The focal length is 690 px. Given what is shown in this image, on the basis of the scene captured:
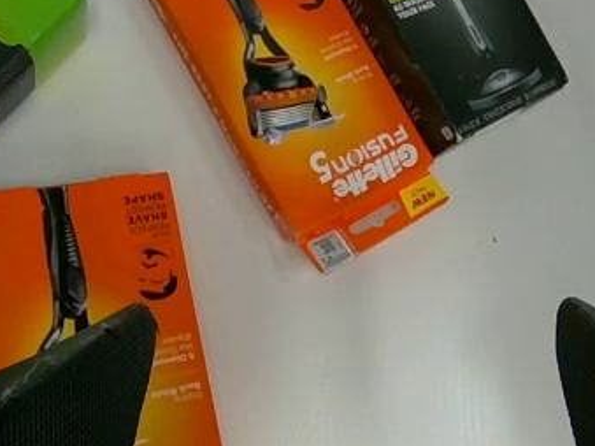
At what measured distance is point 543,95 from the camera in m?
0.40

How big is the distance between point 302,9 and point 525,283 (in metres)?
0.22

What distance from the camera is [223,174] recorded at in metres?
0.39

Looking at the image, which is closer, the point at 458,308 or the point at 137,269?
the point at 137,269

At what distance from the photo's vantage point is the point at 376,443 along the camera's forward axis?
0.38 m

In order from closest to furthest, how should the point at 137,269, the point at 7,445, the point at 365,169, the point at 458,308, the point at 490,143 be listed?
the point at 7,445, the point at 137,269, the point at 365,169, the point at 458,308, the point at 490,143

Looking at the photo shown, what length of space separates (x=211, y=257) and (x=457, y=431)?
6.91 inches

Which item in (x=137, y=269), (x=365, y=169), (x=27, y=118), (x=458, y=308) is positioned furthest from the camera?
(x=458, y=308)

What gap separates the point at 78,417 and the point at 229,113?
27.4cm

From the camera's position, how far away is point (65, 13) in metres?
0.33

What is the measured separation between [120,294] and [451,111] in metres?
0.20

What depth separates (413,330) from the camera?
40.2 centimetres

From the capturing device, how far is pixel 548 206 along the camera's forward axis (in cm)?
45.2

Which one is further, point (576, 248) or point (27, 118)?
point (576, 248)

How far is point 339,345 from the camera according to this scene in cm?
38.6

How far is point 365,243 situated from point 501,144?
134mm

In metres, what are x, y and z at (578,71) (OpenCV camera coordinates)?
(0.205, -0.111, 0.487)

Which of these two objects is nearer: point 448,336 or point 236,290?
point 236,290

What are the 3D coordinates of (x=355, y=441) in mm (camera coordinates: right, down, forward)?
(32, 121, 377)

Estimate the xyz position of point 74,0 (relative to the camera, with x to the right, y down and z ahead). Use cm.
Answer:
(-10.3, -10.3, 32.8)

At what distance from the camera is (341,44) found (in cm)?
40.0

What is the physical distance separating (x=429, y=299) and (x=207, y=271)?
133mm

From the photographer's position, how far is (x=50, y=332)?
31.9 cm
